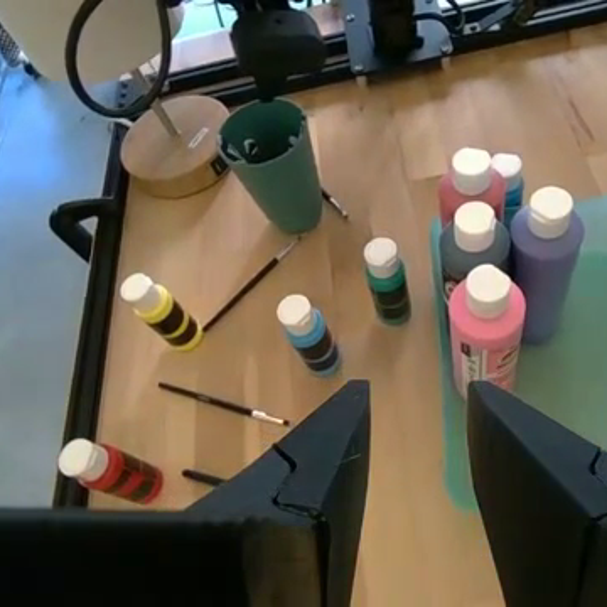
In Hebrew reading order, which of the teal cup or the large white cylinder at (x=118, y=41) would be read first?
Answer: the teal cup
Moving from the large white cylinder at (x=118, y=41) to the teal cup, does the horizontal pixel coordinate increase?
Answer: yes
